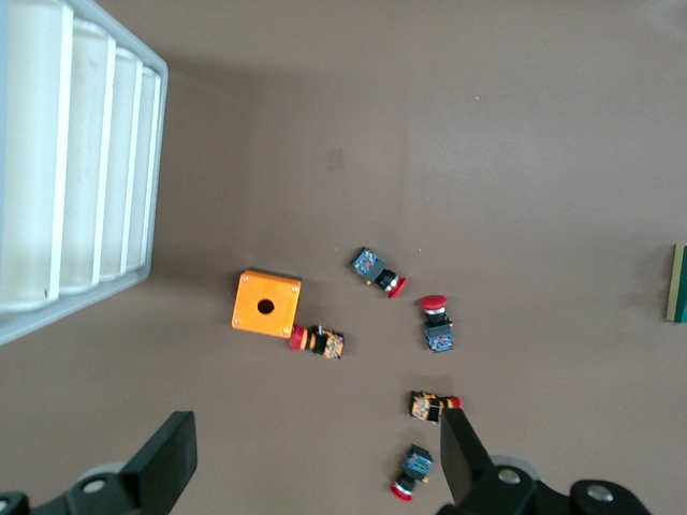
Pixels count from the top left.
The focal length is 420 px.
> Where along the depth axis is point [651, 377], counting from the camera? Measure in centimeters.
about 65.5 centimeters
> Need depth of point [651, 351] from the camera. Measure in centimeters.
about 64.9 centimeters
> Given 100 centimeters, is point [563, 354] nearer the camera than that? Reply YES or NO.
YES
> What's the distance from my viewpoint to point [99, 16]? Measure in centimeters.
about 38.7 centimeters
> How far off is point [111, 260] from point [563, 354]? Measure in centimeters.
about 64.6 centimeters
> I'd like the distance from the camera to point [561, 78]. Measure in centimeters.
about 57.5 centimeters
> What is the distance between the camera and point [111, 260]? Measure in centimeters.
about 48.1 centimeters
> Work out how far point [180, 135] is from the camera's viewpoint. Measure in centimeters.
about 55.7 centimeters
